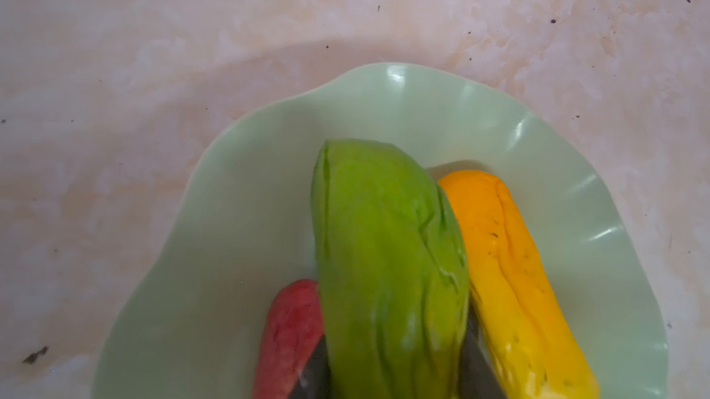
Sideways move to line up with the fruit bowl at (220, 227), please.
About 66 mm left, I think.
Tool tip moves 90 mm along its heading. Still short of the fruit bowl at (220, 227) afterwards? Return a boolean.
false
In the wrist camera's image, what's the vertical gap between the fruit bowl at (220, 227) and the gripper's pointing direction?
Target offset 11 mm up.
